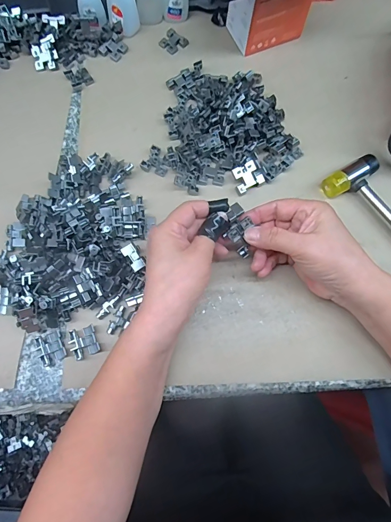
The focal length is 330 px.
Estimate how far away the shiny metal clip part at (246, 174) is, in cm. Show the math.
Endpoints: (236, 189), (263, 174)
True size ≈ 3.5 cm
Size in pixels = sqrt((263 - 236)^2 + (189 - 174)^2) = 31 px
Distance = focal length * true size / size in pixels = 330 * 3.5 / 31 = 37.3 cm
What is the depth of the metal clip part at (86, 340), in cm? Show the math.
Endpoints: (72, 329), (82, 359)
True size ≈ 3.1 cm
Size in pixels = sqrt((82 - 72)^2 + (359 - 329)^2) = 32 px
Distance = focal length * true size / size in pixels = 330 * 3.1 / 32 = 32.0 cm
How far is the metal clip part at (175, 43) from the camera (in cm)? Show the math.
Endpoints: (166, 31), (186, 46)
True size ≈ 3.5 cm
Size in pixels = sqrt((186 - 166)^2 + (46 - 31)^2) = 25 px
Distance = focal length * true size / size in pixels = 330 * 3.5 / 25 = 46.2 cm
